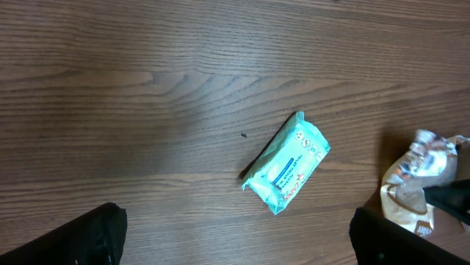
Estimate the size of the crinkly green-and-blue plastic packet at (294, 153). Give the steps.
Actual size: about 11.9 cm
Opposite edges: (260, 197), (315, 127)
Size in pixels = sqrt((315 - 260)^2 + (197 - 127)^2) = 89 px
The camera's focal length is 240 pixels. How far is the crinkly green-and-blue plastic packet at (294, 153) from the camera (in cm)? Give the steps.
Depth = focal length * actual size / size in pixels = 240 * 11.9 / 89 = 32.1 cm
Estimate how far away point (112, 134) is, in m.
0.272
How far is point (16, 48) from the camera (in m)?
0.233
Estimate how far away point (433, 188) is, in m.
0.382
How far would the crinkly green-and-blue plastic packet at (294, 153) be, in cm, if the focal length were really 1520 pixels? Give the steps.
Depth = focal length * actual size / size in pixels = 1520 * 11.9 / 89 = 203.2 cm
